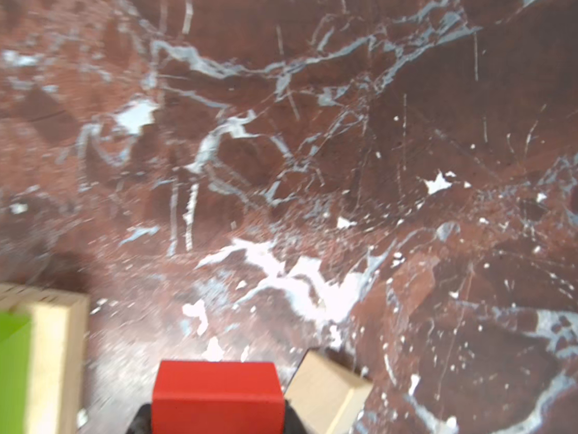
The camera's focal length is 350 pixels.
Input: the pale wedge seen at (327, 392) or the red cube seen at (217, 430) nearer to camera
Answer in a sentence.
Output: Of the pale wedge seen at (327, 392) and the red cube seen at (217, 430), the shallower in depth is the red cube.
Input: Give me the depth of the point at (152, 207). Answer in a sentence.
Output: From the viewpoint of this photo, the point at (152, 207) is 173mm away.
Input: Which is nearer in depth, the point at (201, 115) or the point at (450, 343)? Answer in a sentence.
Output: In this photo, of the point at (201, 115) and the point at (450, 343), the one closer to the camera is the point at (201, 115).
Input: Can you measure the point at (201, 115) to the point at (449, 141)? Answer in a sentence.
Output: Between the point at (201, 115) and the point at (449, 141), the distance is 126mm.
